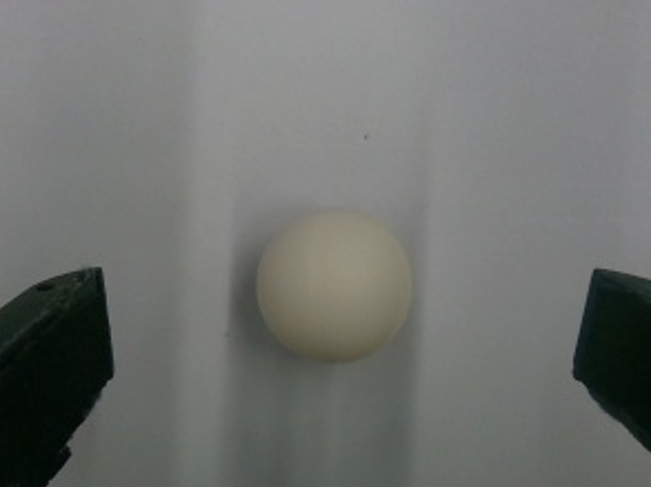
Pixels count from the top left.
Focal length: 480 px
Prompt: How wide does the hand have to open to take the small cream-white round ball near x=334, y=283?
Response: 0.040 meters

